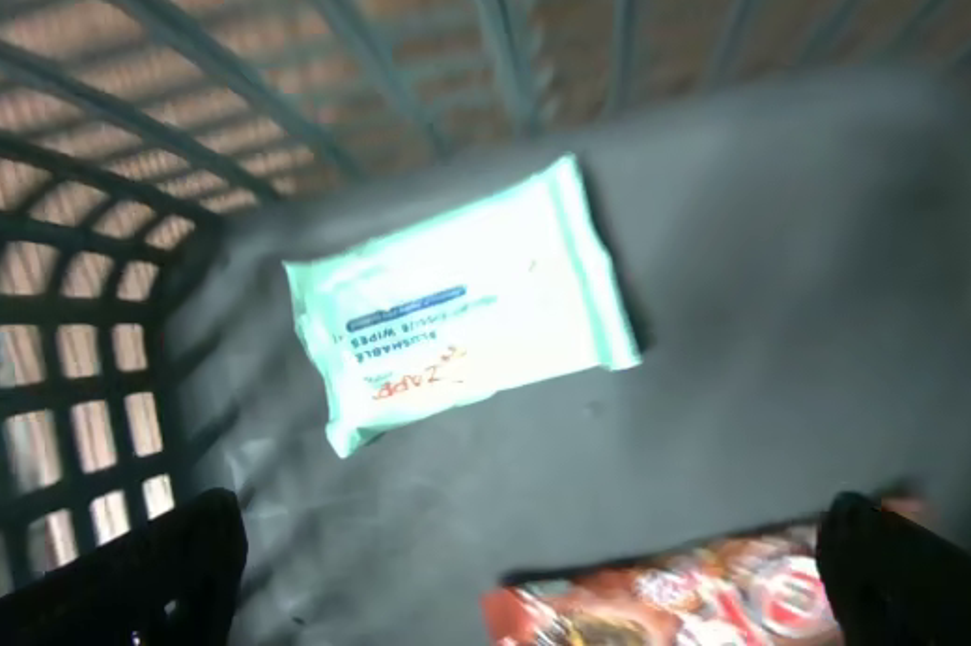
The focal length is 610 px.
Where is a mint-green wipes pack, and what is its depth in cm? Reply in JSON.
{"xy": [462, 301], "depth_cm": 24.3}
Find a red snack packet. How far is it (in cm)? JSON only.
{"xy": [675, 600], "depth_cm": 23.2}
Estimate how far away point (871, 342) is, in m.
0.238
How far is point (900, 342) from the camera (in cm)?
23.7
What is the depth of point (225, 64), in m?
0.155
